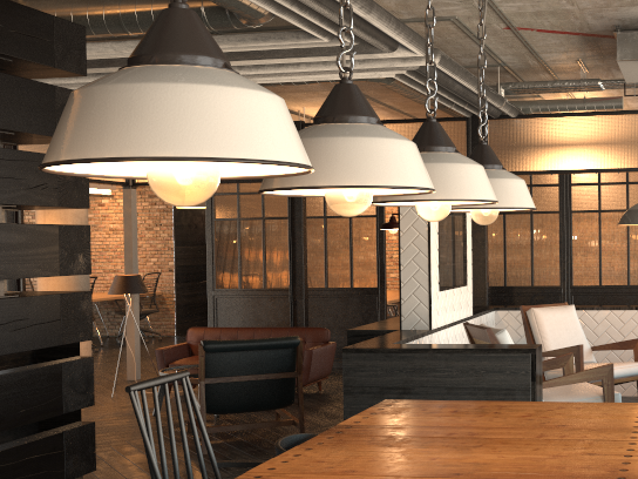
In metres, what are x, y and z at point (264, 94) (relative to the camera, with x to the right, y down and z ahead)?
(-0.07, -0.19, 1.35)

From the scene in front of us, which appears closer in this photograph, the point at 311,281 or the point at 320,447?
the point at 320,447

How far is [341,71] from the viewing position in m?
2.05

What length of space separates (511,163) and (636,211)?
117 inches

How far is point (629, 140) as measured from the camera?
366 inches

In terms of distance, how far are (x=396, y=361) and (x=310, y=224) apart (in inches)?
235

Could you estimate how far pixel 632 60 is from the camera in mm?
7414

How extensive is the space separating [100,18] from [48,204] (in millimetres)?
1266

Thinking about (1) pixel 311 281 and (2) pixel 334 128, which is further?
(1) pixel 311 281

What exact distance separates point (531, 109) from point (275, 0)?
18.6 feet

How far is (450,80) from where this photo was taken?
308 inches

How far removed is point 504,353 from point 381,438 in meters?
2.41

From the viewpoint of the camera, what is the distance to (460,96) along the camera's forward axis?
8.37 m

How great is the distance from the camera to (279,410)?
796 cm

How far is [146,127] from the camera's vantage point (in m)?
1.27

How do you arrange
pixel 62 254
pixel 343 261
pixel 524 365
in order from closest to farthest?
1. pixel 524 365
2. pixel 62 254
3. pixel 343 261

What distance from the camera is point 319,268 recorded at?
11651 millimetres

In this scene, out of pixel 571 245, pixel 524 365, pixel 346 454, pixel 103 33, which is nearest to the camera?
pixel 346 454

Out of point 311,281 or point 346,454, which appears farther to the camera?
point 311,281

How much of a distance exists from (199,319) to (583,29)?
1102 cm

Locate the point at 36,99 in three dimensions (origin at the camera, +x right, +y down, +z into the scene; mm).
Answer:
(-1474, -752, 5714)

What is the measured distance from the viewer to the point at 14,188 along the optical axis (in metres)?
5.53

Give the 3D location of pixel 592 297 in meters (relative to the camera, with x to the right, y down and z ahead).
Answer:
(3.02, 0.64, 10.45)
